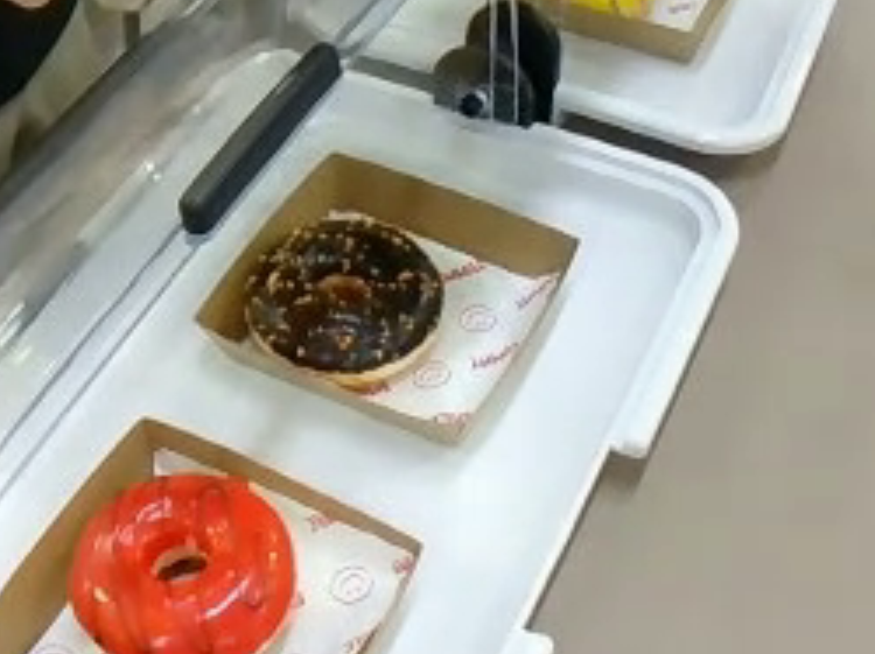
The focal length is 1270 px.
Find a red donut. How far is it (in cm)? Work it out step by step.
Position in the image: (183, 568)
Edges: (71, 577), (292, 577)
Apparent size = 292 - 71 = 221 px
True size ≈ 8.9 cm
Distance = focal length · true size / apparent size = 1270 · 8.9 / 221 = 51.1 cm
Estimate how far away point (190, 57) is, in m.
0.456
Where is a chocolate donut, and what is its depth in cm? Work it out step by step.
Position in the image: (348, 302)
Edges: (261, 261), (432, 333)
Apparent size = √((432 - 261)² + (333 - 261)²) = 186 px
True size ≈ 9.0 cm
Distance = focal length · true size / apparent size = 1270 · 9.0 / 186 = 61.5 cm
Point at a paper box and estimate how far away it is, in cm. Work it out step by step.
Position in the image: (502, 302)
Edges: (250, 238), (526, 347)
Apparent size = √((526 - 250)² + (347 - 238)²) = 297 px
True size ≈ 14.4 cm
Distance = focal length · true size / apparent size = 1270 · 14.4 / 297 = 61.6 cm
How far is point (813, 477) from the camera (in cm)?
56.5
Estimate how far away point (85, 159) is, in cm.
42.4
